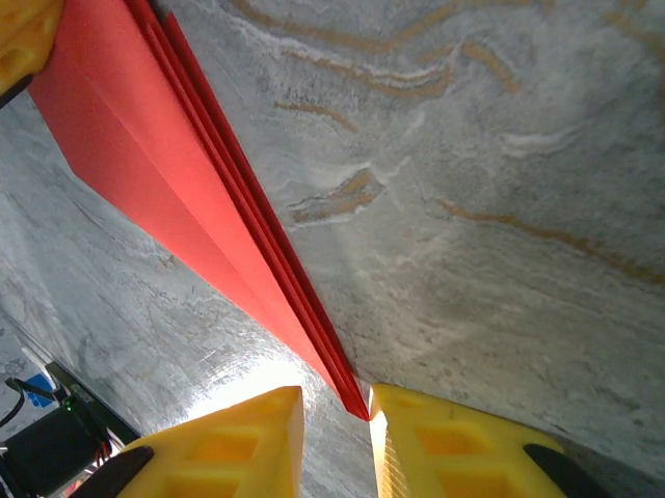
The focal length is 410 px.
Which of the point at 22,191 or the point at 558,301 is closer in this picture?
the point at 558,301

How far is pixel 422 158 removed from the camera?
0.061 metres

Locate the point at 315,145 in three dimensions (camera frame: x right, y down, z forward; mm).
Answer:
(-3, -19, 73)

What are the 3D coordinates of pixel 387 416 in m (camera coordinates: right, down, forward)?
(0.010, 0.031, 0.074)

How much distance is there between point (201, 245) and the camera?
0.373 ft

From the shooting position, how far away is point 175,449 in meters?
0.064

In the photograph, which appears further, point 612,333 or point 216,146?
point 216,146

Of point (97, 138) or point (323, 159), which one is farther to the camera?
point (97, 138)

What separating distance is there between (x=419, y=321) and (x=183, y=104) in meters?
0.068

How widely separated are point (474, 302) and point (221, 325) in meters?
0.088

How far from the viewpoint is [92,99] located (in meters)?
0.116

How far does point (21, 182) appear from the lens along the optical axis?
0.690 feet

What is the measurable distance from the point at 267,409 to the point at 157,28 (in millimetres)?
81

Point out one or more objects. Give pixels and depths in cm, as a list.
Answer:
- paper plane [188, 208]: 10.8 cm

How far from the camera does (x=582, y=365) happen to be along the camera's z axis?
0.192 feet

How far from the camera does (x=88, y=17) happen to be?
3.80 inches

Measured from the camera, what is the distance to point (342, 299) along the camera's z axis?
8.6 centimetres

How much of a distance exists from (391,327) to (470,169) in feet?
0.120
